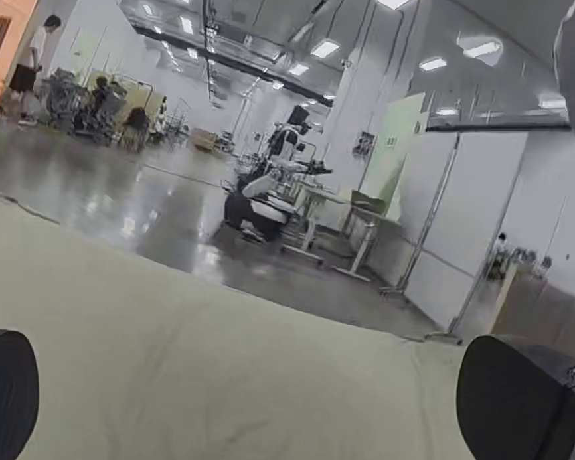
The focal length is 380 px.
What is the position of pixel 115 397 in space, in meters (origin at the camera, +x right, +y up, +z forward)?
(-0.245, -0.261, 0.499)

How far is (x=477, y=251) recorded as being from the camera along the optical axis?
292.4 centimetres

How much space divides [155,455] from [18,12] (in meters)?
7.740

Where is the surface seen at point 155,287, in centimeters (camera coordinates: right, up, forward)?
(-33.6, -15.8, 93.5)

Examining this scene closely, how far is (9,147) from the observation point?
3414 mm

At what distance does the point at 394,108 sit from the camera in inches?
177.24

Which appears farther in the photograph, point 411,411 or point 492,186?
point 492,186

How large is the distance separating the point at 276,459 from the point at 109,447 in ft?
0.800

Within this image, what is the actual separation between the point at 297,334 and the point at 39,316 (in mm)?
652

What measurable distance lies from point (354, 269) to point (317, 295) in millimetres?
1029

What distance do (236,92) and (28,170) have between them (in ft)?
17.811

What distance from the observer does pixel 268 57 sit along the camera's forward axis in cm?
782.6

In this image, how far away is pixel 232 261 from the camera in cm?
315.2

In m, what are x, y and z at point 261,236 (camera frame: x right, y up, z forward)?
(-0.277, -0.076, 4.140)

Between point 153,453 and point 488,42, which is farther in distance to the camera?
point 488,42

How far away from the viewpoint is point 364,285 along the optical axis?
396.3 cm

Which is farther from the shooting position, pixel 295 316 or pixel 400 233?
pixel 400 233

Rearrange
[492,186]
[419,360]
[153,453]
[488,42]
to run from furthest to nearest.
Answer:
[488,42], [492,186], [419,360], [153,453]

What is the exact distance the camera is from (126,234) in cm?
272.2

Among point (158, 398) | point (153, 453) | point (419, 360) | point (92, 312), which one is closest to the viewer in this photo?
point (153, 453)

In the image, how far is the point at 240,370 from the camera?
0.735 metres

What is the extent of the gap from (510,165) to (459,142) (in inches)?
35.01

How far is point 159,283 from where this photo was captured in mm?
974
